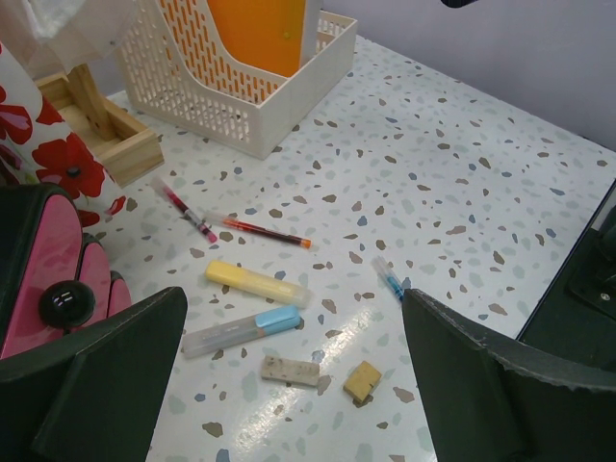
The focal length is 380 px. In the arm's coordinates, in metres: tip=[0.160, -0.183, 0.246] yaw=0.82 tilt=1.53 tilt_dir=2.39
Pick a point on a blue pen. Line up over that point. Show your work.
Blue pen: at (379, 264)
Where the gripper would land: (294, 431)
Gap right in the picture ≈ 0.096 m
Gap up in the picture ≈ 0.179 m
Picture right, in the arm's axes = (cos(yaw), sin(yaw)) = (cos(0.82), sin(0.82)) = (0.682, 0.731)
Picture up, in the arm's axes = (-sin(yaw), cos(yaw)) = (-0.731, 0.682)
Move = gap right × picture right + gap up × picture up = 0.096 × (0.682, 0.731) + 0.179 × (-0.731, 0.682) = (-0.065, 0.192) m
Goal = tip + move = (0.160, -0.183) + (-0.065, 0.192) = (0.095, 0.009) m
Distance to move = √((-0.065)² + 0.192²) = 0.203 m
Lined up before the move (within 0.02 m)? 0.203 ≥ 0.02, so no
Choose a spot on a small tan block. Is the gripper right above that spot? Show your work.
Small tan block: at (364, 379)
Where the gripper would land: (294, 431)
Gap right in the picture ≈ 0.065 m
Gap up in the picture ≈ 0.042 m
Picture right, in the arm's axes = (cos(yaw), sin(yaw)) = (cos(0.82), sin(0.82)) = (0.682, 0.731)
Picture up, in the arm's axes = (-sin(yaw), cos(yaw)) = (-0.731, 0.682)
Move = gap right × picture right + gap up × picture up = 0.065 × (0.682, 0.731) + 0.042 × (-0.731, 0.682) = (0.014, 0.076) m
Goal = tip + move = (0.160, -0.183) + (0.014, 0.076) = (0.174, -0.107) m
Distance to move = √(0.014² + 0.076²) = 0.077 m
Lined up (within 0.02 m)? 0.077 ≥ 0.02, so no
